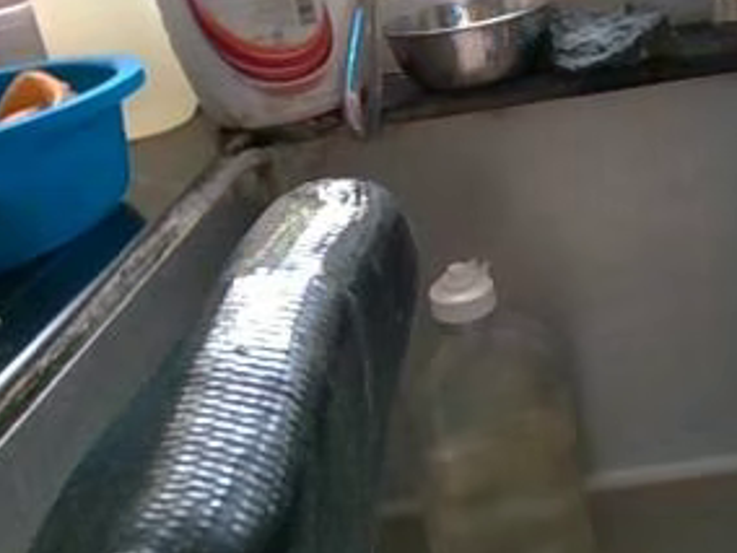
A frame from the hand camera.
Which lies at the greater depth: the spot at (193, 170) or the spot at (120, 125)? Answer in a sentence. When the spot at (193, 170) and the spot at (120, 125) are compared by camera distance, the farther is the spot at (193, 170).
From the spot at (193, 170), how far is the spot at (473, 50)? (Unit: inches) Round it. Answer in a sentence. Taking depth into account, the spot at (193, 170) and the spot at (473, 50) are 6 inches apart.
Give the depth of the spot at (608, 138) relative to the camera. (Unit: inches) Round it. Answer in a sentence. In camera coordinates, the spot at (608, 138) has a depth of 19 inches.
At what distance from the camera does the spot at (631, 372) appear? (Unit: inches) Round it. Answer in a sentence. The image puts the spot at (631, 372) at a depth of 22 inches.
What depth does the camera see the spot at (517, 193) at? (Unit: inches) Round it. Answer in a sentence. The camera sees the spot at (517, 193) at a depth of 20 inches.
How far apart, point to point, are the spot at (631, 372) and the spot at (120, 125)? (Unit: inches) Round it. Answer in a sentence. Measured in 3D, the distance from the spot at (631, 372) to the spot at (120, 125) is 11 inches.
Would you say the spot at (515, 170) sits under 10 inches away from the camera? Answer yes or no. No.
